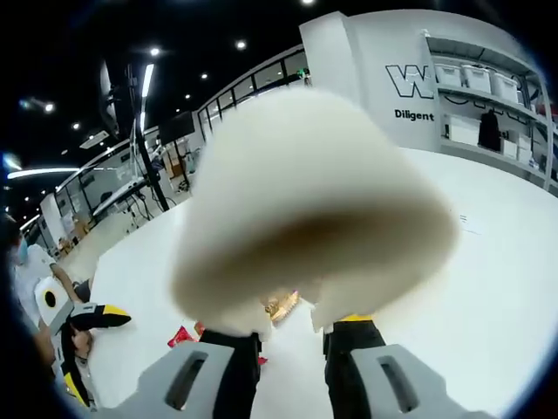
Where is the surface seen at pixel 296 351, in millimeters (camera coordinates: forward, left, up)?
(129, -7, -116)

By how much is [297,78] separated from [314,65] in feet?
3.315

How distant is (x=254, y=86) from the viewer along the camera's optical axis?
3.444 m

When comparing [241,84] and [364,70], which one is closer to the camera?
[364,70]

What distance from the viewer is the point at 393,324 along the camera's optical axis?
128 mm

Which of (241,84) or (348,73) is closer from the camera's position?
(348,73)

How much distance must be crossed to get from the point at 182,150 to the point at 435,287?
4.748 m

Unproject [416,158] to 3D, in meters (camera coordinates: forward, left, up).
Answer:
(0.546, -0.482, 0.223)

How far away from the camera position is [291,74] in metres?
2.742

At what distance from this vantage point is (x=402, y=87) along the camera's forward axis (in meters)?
1.519

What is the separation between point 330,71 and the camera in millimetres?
1784

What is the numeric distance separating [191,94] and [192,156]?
187.8cm

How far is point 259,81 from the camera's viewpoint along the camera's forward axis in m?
3.278

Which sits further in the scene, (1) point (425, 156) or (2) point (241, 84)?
(2) point (241, 84)

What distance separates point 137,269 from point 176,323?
199 mm

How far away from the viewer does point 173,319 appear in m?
0.167

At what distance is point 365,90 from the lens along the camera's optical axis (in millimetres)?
1789
